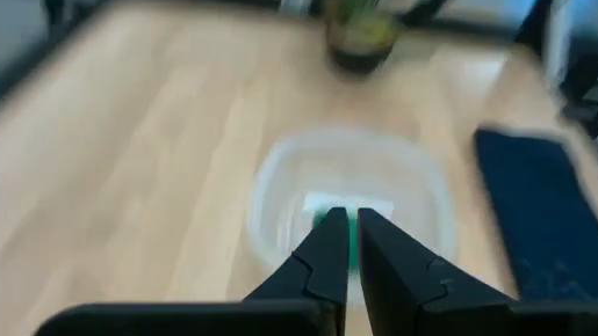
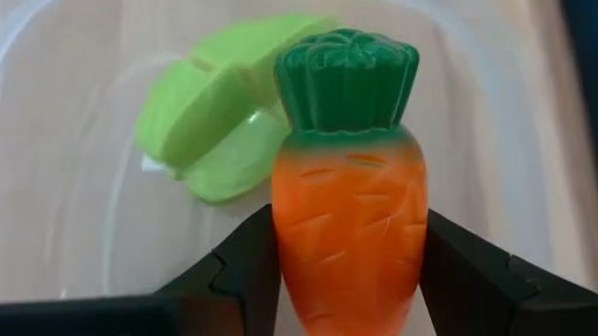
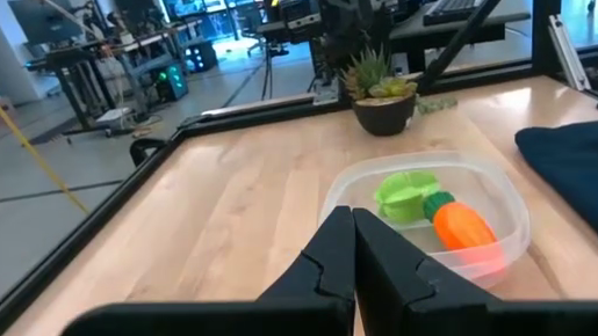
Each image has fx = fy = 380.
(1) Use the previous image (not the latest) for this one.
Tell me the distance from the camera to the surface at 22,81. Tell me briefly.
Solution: The surface at 22,81 sits 15.4 centimetres from the camera.
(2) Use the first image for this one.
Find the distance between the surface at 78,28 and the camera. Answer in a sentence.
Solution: The distance between the lens and the surface at 78,28 is 57.4 centimetres.
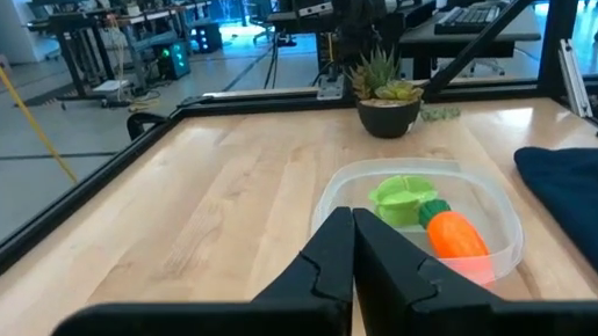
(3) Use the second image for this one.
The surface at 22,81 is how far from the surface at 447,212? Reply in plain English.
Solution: Straight-line distance, the surface at 447,212 to the surface at 22,81: 17.6 centimetres.
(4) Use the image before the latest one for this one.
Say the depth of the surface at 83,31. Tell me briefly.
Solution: The camera depth at the surface at 83,31 is 421.1 centimetres.
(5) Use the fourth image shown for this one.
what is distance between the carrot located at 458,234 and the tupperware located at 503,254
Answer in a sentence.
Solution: The estimated distance from the tupperware located at 503,254 to the carrot located at 458,234 is 4.2 centimetres.
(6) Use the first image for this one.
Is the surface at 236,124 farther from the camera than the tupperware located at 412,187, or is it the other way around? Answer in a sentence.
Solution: Of the surface at 236,124 and the tupperware located at 412,187, the camera is farther from the surface at 236,124.
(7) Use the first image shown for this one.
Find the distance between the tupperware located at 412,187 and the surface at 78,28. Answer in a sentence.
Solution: The segment joining the tupperware located at 412,187 and the surface at 78,28 has a length of 53.8 centimetres.
